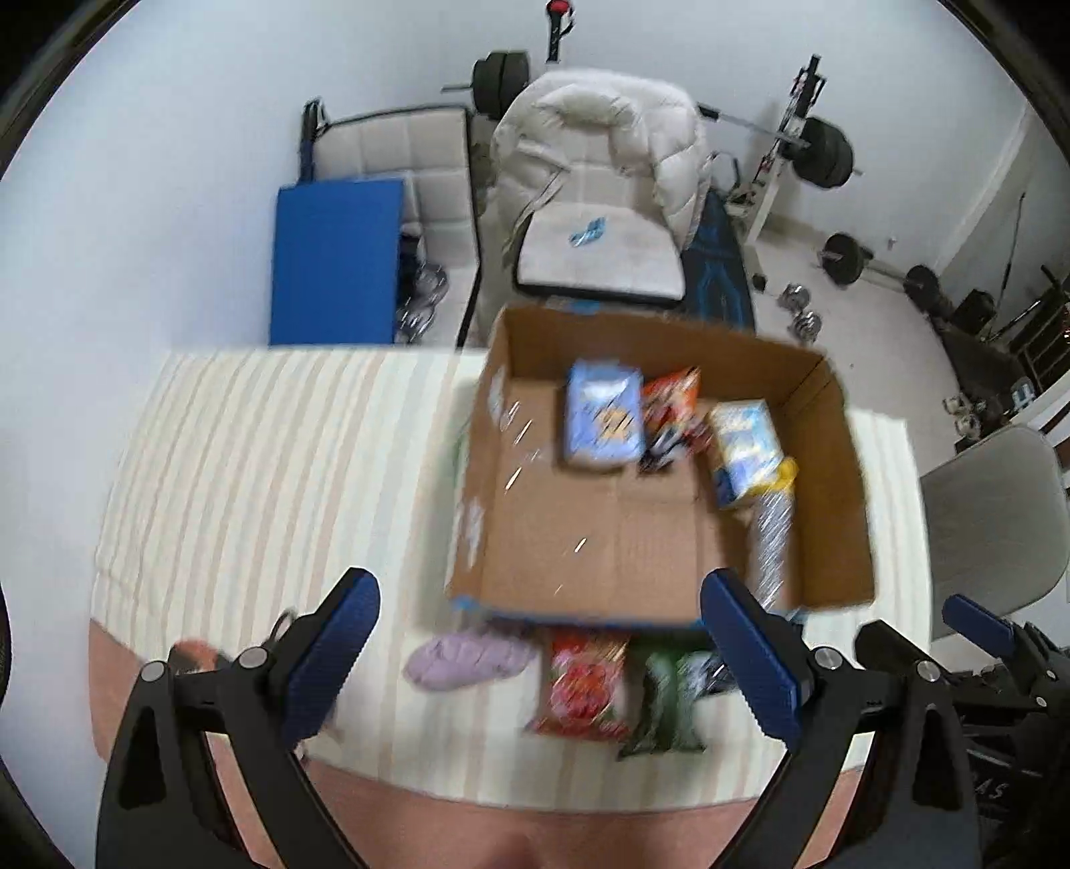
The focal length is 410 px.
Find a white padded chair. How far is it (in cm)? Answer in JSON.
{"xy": [602, 200], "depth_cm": 104.0}
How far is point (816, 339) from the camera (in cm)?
142.8
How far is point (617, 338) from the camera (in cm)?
36.9
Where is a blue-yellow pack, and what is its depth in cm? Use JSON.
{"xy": [746, 448], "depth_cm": 35.2}
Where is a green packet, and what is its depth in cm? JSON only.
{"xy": [663, 702], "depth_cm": 28.1}
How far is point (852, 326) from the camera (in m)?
1.49
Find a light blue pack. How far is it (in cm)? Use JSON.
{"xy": [602, 421], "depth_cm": 37.3}
